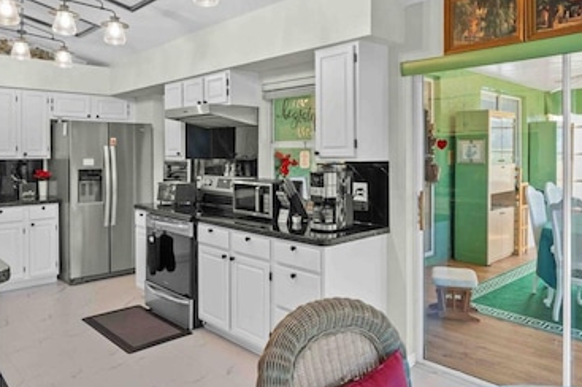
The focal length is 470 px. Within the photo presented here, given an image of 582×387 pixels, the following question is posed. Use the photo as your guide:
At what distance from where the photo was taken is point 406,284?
3405 mm

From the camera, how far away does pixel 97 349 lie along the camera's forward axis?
3.75m

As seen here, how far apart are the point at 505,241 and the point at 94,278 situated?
4.56m

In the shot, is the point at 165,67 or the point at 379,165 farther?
the point at 165,67

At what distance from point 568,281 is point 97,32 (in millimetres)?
4930

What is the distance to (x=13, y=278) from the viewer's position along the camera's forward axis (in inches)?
210

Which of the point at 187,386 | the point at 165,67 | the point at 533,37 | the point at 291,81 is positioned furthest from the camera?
the point at 165,67

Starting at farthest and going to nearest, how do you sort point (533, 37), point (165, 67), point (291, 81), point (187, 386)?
1. point (165, 67)
2. point (291, 81)
3. point (187, 386)
4. point (533, 37)

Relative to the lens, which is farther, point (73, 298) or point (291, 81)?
point (73, 298)

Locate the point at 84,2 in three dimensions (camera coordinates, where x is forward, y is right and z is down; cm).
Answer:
(444, -196, -183)

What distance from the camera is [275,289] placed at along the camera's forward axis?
11.2 ft

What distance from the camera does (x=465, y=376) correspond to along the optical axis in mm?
3175

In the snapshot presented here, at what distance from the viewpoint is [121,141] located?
5766mm

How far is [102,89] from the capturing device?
5935 mm

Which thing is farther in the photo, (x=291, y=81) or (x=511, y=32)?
(x=291, y=81)

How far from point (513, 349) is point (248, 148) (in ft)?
9.76

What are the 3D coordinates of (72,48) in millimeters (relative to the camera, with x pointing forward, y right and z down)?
(5666, -2631, -1765)

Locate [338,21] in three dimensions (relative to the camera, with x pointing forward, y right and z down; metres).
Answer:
(3.09, 0.33, -1.17)

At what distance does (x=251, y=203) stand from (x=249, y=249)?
1.75 ft

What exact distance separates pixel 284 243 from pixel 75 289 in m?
3.19

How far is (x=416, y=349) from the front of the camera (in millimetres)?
3442

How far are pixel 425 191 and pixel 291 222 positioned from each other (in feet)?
3.32

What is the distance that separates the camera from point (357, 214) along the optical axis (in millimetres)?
3626
